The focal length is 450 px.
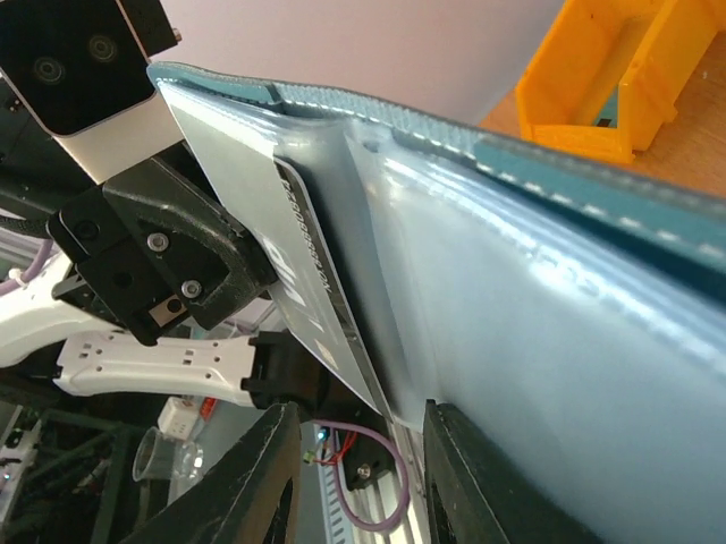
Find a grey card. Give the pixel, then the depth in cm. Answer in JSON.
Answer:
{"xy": [297, 264], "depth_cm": 9.5}

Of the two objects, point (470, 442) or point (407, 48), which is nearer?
point (470, 442)

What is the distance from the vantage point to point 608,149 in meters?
0.380

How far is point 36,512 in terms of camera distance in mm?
2915

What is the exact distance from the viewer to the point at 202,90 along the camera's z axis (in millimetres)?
92

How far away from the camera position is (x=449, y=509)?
0.073m

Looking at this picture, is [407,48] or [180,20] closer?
[180,20]

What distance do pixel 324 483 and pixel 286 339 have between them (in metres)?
0.196

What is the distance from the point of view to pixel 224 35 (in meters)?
0.536

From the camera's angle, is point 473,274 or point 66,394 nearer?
point 473,274

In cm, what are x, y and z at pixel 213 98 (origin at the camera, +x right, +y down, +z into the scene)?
(-2.9, -3.4, 8.8)

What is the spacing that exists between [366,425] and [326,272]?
454mm

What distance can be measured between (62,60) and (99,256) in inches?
2.65

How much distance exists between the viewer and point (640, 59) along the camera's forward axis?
0.342m

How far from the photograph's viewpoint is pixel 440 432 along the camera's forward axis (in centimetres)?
7.7

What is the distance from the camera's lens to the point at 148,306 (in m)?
0.182

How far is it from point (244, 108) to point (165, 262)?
0.317 ft

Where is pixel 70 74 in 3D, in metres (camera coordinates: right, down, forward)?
(-0.096, -0.065, 0.146)
